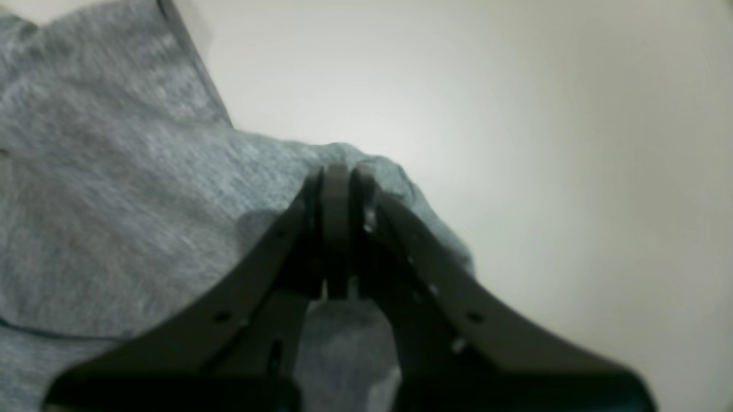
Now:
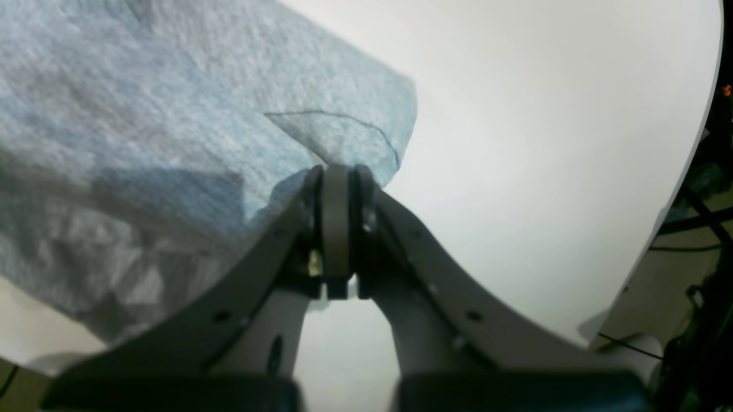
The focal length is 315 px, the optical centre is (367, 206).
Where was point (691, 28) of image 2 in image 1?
out of view
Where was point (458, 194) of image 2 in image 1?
out of view
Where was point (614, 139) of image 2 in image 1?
out of view
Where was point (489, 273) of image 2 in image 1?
out of view
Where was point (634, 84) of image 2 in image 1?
out of view
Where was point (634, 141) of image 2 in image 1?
out of view
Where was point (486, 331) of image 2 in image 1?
on the gripper
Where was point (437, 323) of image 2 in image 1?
on the gripper
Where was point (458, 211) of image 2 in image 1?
out of view
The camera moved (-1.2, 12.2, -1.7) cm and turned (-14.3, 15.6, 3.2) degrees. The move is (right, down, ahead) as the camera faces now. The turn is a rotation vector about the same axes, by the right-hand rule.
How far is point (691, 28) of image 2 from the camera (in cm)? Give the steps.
In image 1: out of view, so can't triangulate
Depth by eye ≈ 30.2 cm
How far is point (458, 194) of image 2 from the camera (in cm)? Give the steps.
In image 1: out of view, so can't triangulate
Depth by eye ≈ 24.4 cm
